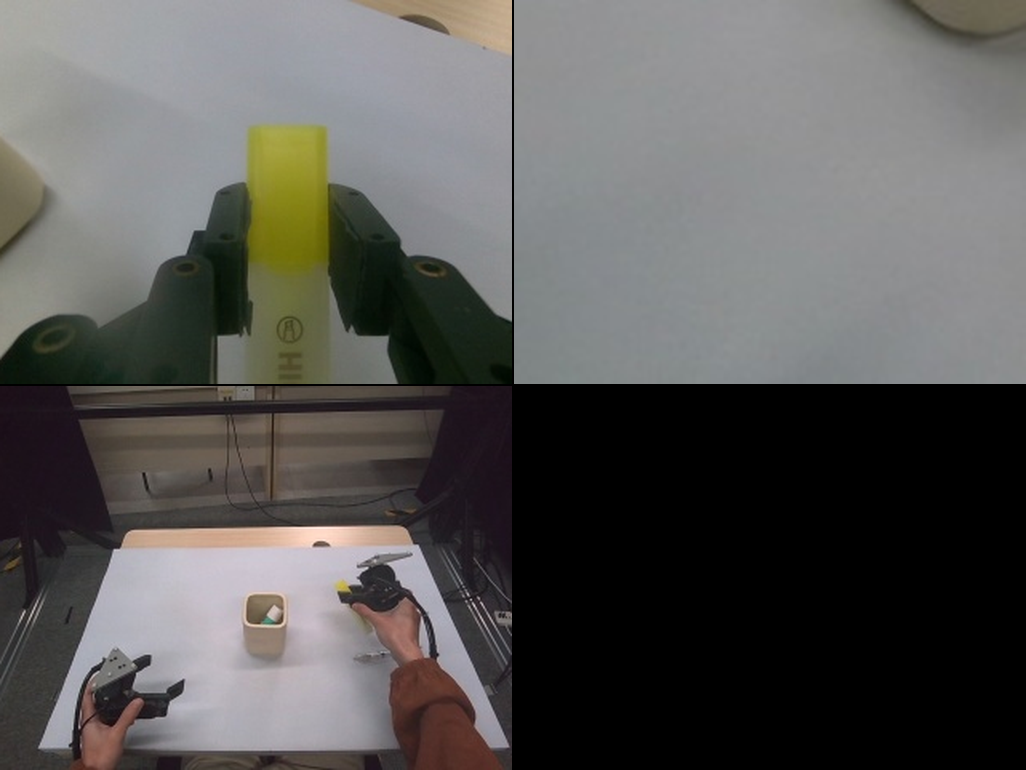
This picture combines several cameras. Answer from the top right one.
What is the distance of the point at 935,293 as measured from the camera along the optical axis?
0.600 feet

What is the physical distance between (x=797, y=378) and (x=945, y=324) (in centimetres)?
3.9

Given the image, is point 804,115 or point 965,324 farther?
point 804,115

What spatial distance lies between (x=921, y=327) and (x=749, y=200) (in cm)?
5.3

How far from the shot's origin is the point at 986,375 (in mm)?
169

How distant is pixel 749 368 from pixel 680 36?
4.60 inches

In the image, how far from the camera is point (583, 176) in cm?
19.1

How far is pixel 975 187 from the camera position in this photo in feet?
0.69

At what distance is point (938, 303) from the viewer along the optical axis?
0.18m

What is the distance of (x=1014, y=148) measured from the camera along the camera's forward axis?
0.22 m

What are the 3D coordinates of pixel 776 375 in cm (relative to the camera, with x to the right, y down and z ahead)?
(0.1, 3.9, 16.2)

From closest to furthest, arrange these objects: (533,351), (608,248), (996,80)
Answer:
(533,351) → (608,248) → (996,80)

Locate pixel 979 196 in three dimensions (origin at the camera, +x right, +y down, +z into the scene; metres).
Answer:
(0.057, 0.001, 0.207)

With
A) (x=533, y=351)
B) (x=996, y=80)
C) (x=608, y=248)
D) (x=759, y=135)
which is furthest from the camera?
(x=996, y=80)

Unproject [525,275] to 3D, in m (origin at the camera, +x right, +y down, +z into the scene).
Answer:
(-0.056, 0.019, 0.169)

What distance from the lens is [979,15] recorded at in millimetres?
240

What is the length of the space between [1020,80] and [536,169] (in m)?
0.15

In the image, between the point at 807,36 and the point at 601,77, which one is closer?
the point at 601,77

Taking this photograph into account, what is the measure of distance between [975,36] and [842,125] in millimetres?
72

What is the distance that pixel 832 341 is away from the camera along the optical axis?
169 mm

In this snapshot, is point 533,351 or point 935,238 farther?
point 935,238

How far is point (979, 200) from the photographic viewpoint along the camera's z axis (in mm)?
206

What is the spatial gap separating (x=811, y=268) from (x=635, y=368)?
49 millimetres
